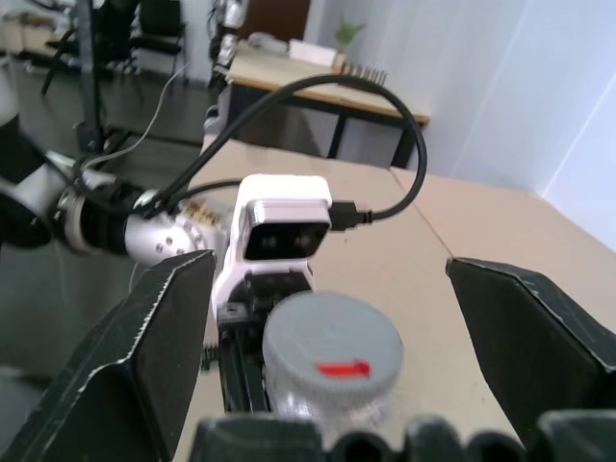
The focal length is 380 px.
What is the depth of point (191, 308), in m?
0.082
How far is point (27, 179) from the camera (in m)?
0.279
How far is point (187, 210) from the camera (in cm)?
28.6
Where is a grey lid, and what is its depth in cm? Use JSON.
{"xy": [315, 331], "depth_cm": 14.6}
